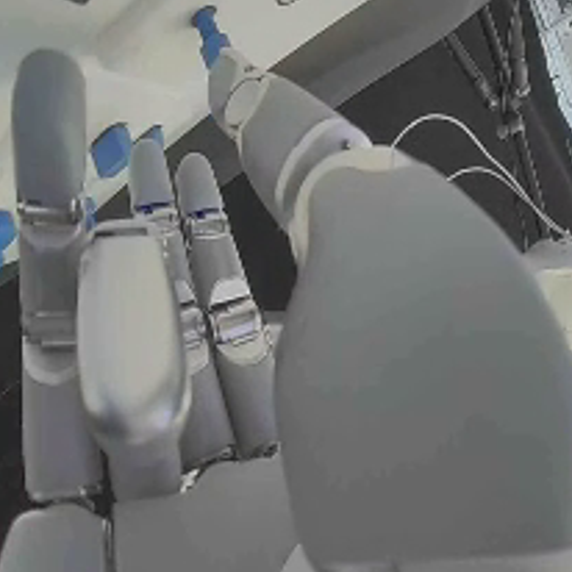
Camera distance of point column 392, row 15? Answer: 30.5 centimeters.
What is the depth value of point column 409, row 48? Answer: 50.3 centimeters.
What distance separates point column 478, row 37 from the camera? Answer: 62.1 centimeters.
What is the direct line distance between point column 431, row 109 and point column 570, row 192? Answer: 110.1 centimeters.
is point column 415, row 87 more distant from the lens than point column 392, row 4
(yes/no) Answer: Yes.
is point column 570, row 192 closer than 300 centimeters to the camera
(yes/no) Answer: Yes.
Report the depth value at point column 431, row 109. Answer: 63.7 centimeters.
